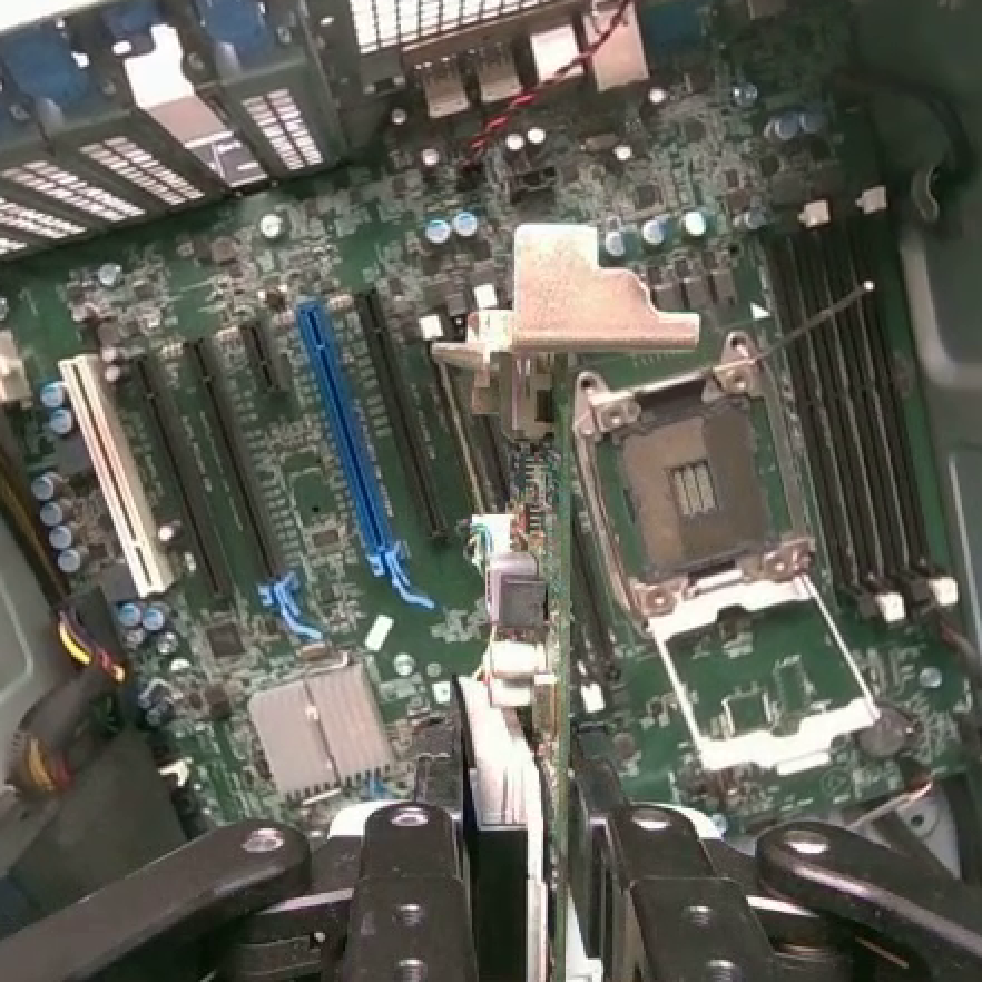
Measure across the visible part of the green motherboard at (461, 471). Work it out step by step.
Actual size: about 31.5 cm
Edge pixels: (64, 563), (910, 368)
Size in the image = sqrt((910 - 64)^2 + (563 - 368)^2) = 868 px
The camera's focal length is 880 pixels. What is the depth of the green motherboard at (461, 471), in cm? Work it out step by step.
Depth = focal length * actual size / size in the image = 880 * 31.5 / 868 = 31.9 cm
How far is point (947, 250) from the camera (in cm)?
29.2
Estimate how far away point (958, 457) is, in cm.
31.5
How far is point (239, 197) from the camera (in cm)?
30.2
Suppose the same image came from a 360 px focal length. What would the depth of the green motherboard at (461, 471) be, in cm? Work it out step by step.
Depth = focal length * actual size / size in the image = 360 * 31.5 / 868 = 13.1 cm
